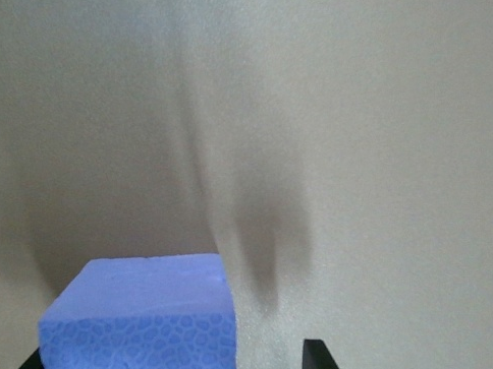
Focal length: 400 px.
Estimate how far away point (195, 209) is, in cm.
17.3
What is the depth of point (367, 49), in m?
0.166
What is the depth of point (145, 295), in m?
0.132
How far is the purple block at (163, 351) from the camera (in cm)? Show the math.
Actual size ≈ 5.8 cm
Edge pixels: (41, 355), (235, 350)
Size in pixels = sqrt((235 - 41)^2 + (355 - 350)^2) = 194 px
Distance from the camera = focal length * actual size / size in pixels = 400 * 5.8 / 194 = 12.0 cm
